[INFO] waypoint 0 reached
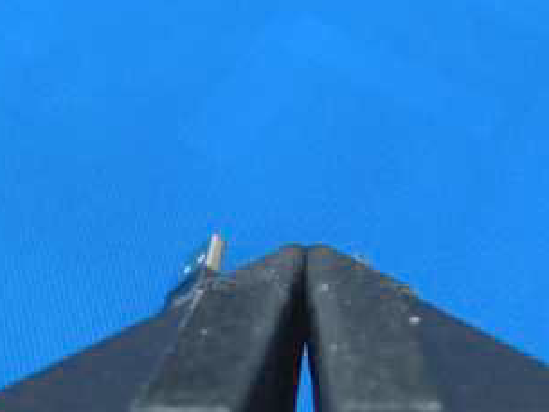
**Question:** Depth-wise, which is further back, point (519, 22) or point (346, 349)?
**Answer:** point (519, 22)

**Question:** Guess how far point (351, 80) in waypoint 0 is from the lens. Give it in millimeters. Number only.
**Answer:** 337

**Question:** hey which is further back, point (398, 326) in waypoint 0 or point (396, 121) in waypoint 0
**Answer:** point (396, 121) in waypoint 0

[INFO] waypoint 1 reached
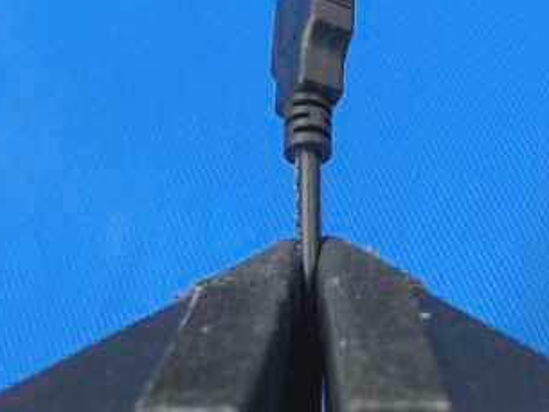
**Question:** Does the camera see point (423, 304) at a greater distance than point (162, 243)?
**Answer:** Nope.

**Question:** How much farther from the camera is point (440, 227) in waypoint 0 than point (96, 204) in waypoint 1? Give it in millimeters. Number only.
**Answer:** 48

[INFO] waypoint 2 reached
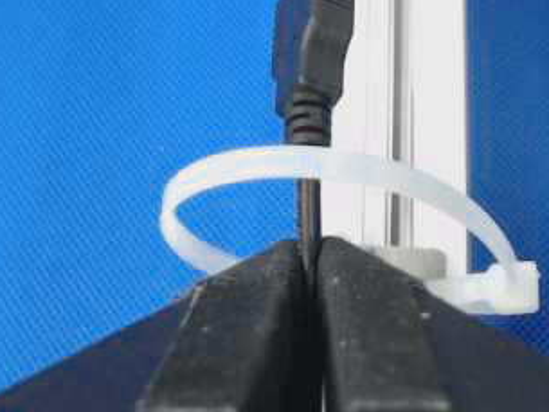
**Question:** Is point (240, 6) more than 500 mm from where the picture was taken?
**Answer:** Nope.

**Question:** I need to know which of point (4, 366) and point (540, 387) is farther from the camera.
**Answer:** point (4, 366)

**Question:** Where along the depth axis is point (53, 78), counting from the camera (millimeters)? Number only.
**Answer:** 252

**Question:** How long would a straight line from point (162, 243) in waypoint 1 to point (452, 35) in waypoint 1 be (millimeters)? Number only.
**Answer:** 86

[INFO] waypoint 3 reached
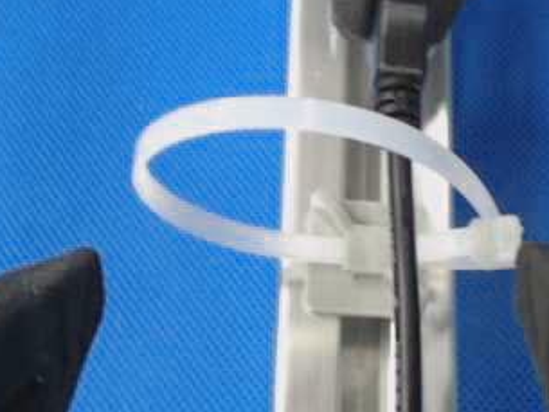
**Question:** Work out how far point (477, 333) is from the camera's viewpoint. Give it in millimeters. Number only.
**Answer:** 217

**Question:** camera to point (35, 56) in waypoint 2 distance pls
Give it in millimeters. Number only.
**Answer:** 255

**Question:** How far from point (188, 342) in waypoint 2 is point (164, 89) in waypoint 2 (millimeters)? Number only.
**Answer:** 145

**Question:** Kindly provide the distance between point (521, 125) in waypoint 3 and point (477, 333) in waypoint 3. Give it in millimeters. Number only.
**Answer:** 46

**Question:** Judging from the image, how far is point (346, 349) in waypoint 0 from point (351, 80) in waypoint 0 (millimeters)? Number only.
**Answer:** 235

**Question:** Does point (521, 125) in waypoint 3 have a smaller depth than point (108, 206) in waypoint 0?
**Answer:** Yep.

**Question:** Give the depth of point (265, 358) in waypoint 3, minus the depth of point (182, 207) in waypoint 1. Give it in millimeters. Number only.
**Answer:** -41

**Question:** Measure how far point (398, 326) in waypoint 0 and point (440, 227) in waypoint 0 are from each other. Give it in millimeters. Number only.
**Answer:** 195

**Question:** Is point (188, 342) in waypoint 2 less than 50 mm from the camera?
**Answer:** Nope.

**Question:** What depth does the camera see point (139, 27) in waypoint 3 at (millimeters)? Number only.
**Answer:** 249

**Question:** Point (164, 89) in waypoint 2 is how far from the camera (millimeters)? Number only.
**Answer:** 250

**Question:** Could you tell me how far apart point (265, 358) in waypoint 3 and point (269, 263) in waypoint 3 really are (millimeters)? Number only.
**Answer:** 19

